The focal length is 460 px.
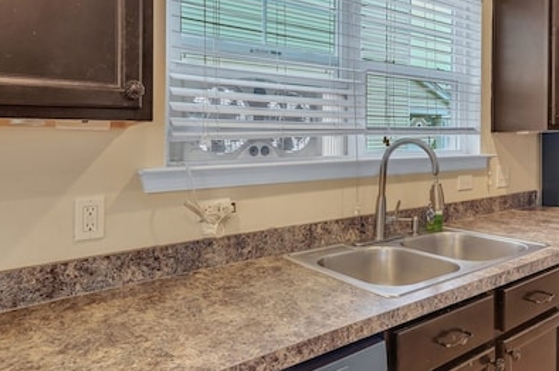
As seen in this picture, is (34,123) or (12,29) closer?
(12,29)

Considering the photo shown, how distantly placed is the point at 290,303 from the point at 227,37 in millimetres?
883

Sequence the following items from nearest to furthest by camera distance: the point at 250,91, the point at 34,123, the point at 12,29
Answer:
the point at 12,29
the point at 34,123
the point at 250,91

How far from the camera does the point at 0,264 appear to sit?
48.6 inches

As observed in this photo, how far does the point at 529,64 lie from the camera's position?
7.01 feet

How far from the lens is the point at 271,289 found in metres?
1.28

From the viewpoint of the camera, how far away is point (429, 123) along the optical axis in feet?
6.95

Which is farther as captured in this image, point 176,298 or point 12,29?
point 176,298

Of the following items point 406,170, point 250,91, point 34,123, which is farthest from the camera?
point 406,170

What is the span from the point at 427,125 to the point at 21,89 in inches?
66.3

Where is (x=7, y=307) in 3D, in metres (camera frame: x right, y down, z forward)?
(-0.64, 0.29, 1.23)

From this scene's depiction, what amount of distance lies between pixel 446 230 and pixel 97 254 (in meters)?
1.35

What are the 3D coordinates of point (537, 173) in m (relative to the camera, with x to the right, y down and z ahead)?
(1.55, -0.07, 2.57)

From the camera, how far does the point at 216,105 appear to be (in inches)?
59.7

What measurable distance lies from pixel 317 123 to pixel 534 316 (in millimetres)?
1020

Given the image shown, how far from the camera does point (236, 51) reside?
60.5 inches

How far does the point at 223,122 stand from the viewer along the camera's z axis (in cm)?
153

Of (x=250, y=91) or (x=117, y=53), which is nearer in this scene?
(x=117, y=53)

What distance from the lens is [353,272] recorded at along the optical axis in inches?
65.9

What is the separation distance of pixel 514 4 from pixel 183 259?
2.03m

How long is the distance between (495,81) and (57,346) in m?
2.24

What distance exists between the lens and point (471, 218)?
219cm

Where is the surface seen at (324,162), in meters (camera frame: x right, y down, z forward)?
(0.17, -0.09, 1.71)
